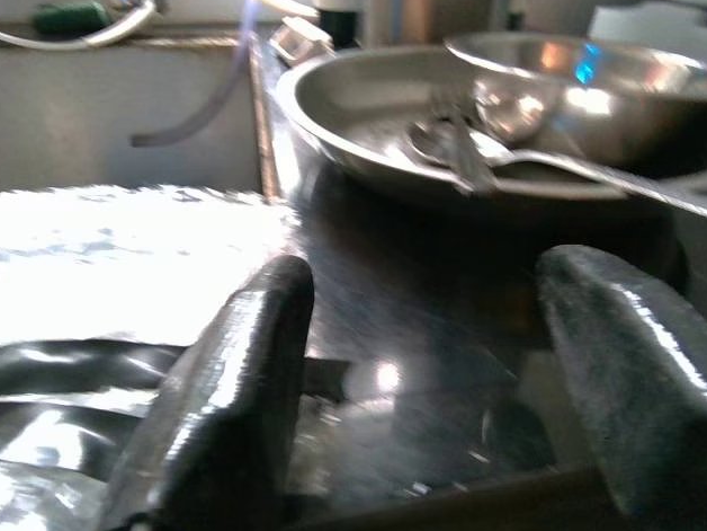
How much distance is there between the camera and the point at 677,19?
393mm

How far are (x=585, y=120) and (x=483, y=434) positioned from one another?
0.434 feet

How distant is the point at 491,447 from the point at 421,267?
60mm

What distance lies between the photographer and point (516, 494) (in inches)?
3.46

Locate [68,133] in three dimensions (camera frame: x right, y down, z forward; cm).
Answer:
(-30.3, -14.0, 47.4)

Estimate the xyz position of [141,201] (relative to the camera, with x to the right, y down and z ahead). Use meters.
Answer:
(-0.059, -0.018, 0.125)

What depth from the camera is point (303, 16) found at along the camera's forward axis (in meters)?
0.426

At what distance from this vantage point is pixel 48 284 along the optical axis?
0.107m

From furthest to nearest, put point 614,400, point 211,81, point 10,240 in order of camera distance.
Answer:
point 211,81, point 10,240, point 614,400

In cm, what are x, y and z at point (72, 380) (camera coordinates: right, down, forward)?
(-5.6, 2.3, 9.0)

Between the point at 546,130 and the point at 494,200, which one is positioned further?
the point at 546,130

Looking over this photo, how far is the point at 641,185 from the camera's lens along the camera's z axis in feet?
0.394

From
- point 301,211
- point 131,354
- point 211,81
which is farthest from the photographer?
point 211,81

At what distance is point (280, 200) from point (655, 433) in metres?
0.148

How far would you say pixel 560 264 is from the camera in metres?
0.088

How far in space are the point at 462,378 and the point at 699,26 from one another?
0.441 m

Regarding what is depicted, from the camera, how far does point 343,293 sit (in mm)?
130

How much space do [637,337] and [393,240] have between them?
9.5 cm

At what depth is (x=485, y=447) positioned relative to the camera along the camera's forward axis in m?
0.096

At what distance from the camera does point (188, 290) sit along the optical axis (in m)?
0.108

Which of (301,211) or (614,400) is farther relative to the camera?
(301,211)

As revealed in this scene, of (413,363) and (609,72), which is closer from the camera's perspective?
(413,363)
